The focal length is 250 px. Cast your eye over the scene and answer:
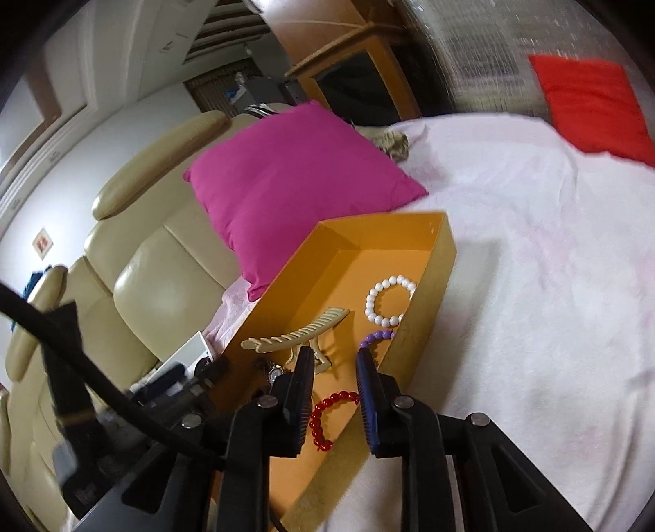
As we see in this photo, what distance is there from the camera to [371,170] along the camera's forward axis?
422mm

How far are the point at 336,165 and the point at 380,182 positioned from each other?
0.275ft

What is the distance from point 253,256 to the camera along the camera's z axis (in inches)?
15.98

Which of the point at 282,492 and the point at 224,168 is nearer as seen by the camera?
the point at 282,492

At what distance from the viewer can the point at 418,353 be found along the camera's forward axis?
21.1 cm

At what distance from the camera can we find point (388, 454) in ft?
0.21

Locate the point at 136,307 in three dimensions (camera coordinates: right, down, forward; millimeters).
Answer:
(-442, 45, 441)

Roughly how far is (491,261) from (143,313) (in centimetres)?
64.0

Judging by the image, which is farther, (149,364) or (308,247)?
(149,364)

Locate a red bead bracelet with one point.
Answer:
(324, 422)

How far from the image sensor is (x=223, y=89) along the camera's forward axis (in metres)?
3.12

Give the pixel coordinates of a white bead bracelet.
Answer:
(389, 301)

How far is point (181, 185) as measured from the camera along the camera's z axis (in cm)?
54.6

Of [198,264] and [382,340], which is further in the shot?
[198,264]

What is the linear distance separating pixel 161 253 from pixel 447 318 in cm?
55.0

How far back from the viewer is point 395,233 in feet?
1.01

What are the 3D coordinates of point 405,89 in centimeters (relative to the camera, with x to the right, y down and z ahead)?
(24.1, -64.5, 60.3)

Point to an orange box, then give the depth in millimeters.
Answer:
(444, 254), 238 millimeters

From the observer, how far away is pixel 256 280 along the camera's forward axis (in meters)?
0.42

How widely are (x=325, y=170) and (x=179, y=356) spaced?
1.438 ft
